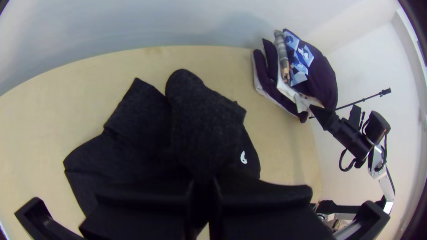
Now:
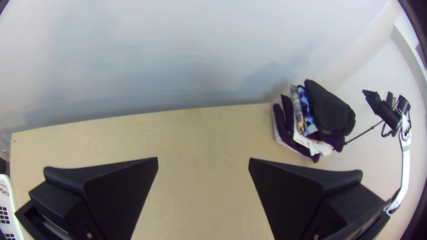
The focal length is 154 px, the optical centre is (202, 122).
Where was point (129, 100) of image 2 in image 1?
[88, 49]
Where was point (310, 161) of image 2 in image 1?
[296, 120]
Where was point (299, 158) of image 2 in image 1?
[283, 114]
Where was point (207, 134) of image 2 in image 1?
[167, 75]
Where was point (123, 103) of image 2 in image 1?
[83, 55]
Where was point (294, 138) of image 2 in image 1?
[278, 87]
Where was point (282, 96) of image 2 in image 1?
[264, 40]
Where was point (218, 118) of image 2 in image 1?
[183, 57]
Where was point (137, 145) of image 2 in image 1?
[83, 92]
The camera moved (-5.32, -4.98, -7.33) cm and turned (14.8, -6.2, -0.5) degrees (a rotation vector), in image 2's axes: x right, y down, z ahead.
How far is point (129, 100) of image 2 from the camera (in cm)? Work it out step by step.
Same point in image 1: (88, 49)
Lens distortion: too large to triangulate
Depth ≈ 48.7 cm
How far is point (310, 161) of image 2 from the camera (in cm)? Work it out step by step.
Same point in image 1: (296, 120)
Lens distortion: too large to triangulate
Depth ≈ 55.3 cm
